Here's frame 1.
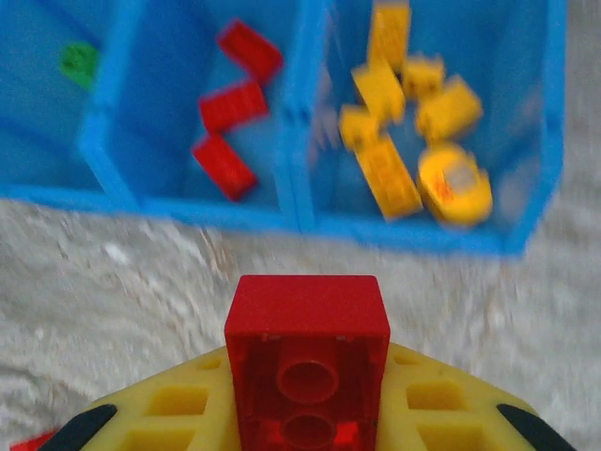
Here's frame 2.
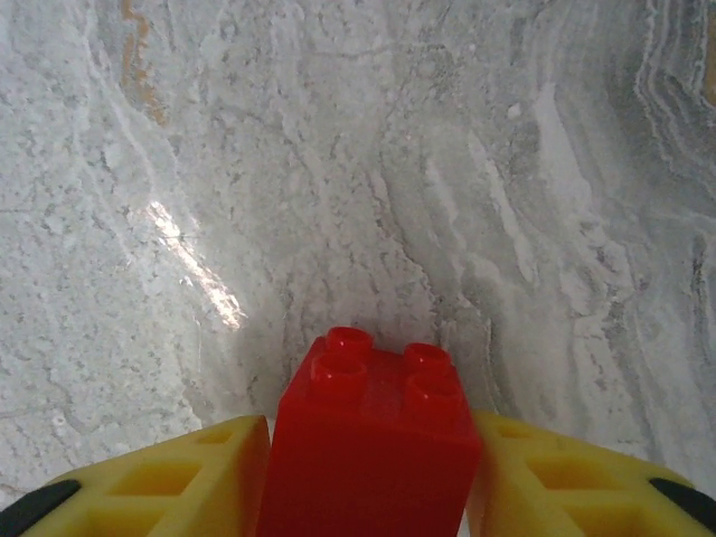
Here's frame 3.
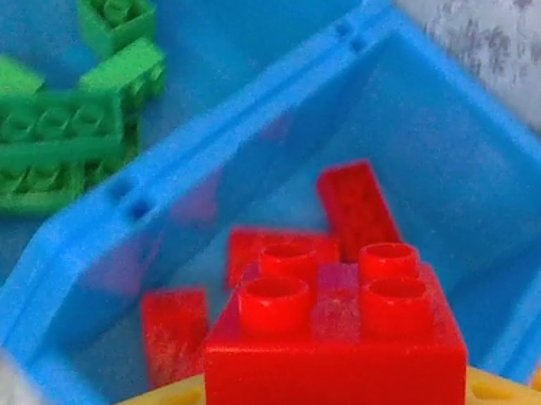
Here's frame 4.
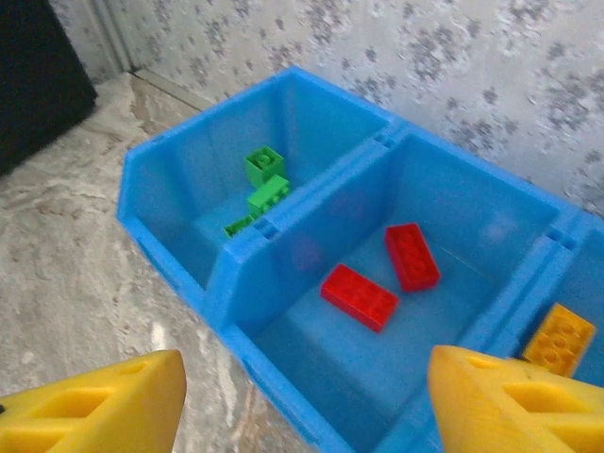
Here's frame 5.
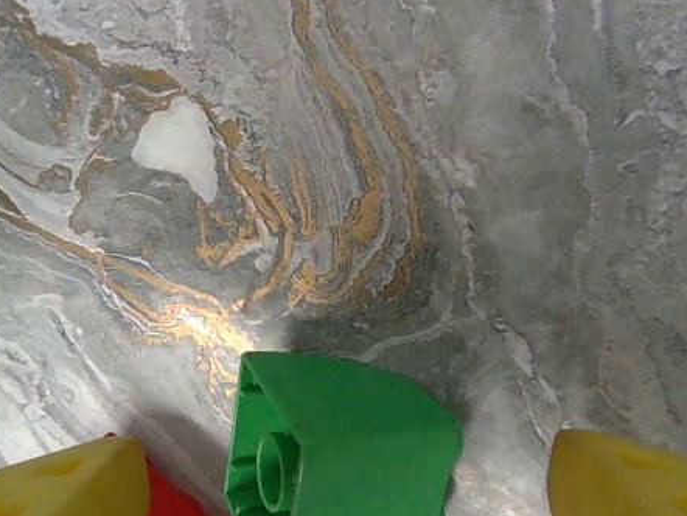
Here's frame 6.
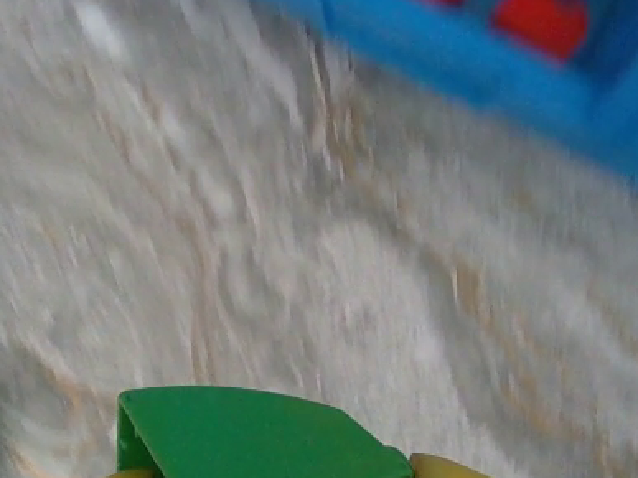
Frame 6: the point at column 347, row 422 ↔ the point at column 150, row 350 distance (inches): 7.7
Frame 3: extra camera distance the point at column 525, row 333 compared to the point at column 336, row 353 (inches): 6.6
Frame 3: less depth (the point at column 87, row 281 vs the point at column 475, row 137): point at column 87, row 281
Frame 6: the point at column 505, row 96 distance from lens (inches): 9.0
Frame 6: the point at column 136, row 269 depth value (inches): 10.8
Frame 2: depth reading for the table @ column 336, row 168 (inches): 3.6
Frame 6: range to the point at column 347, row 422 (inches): 3.6
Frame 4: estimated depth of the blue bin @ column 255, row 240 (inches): 10.1
